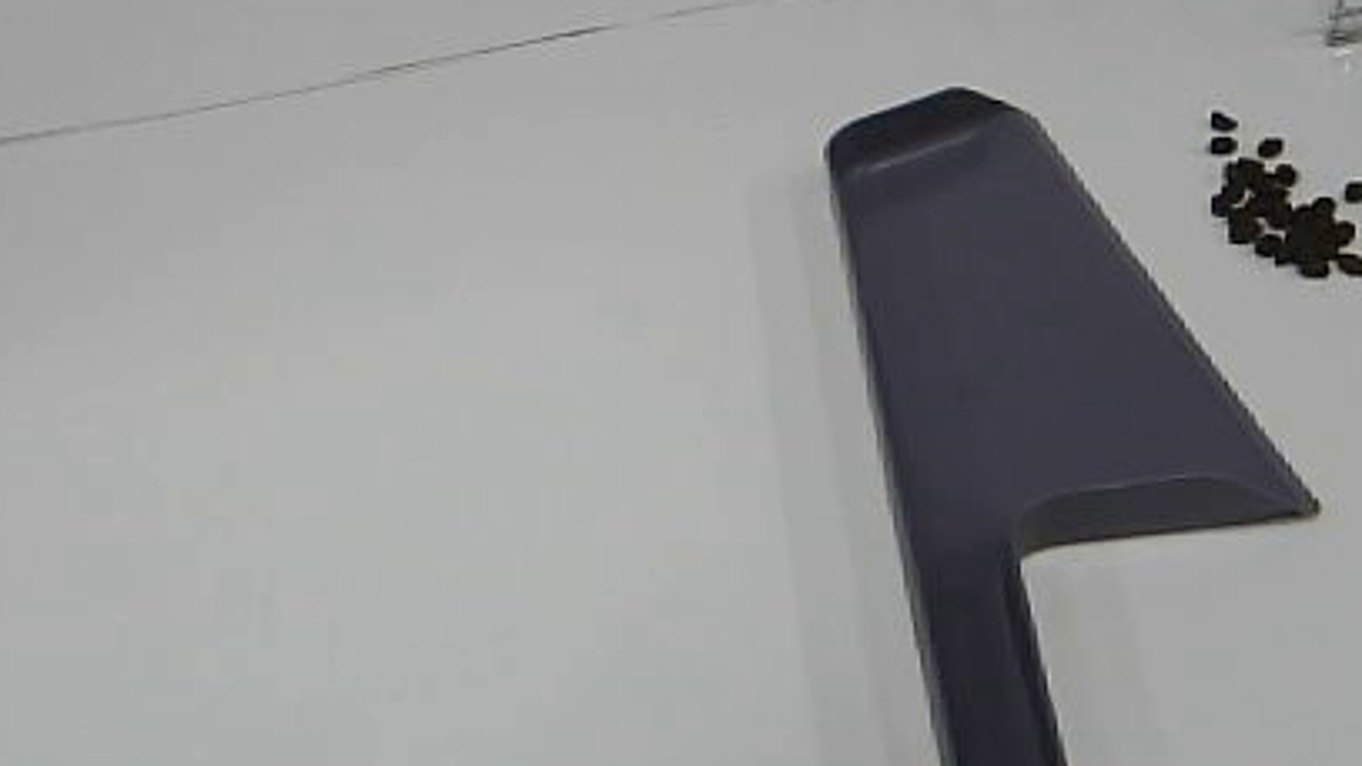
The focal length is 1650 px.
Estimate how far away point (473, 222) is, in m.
0.60
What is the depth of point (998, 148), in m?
0.58
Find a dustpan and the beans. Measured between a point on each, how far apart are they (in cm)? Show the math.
Dustpan: at (1049, 389), depth ~ 50.0 cm
Beans: at (1306, 239), depth ~ 52.7 cm
Gap in the image plane ~ 10.2 cm
Depth gap = 52.7 - 50.0 = 2.7 cm
Distance = sqrt(gap in the image plane**2 + depth gap**2) = sqrt(10.2**2 + 2.7**2) = 10.6 cm
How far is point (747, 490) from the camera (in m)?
0.49
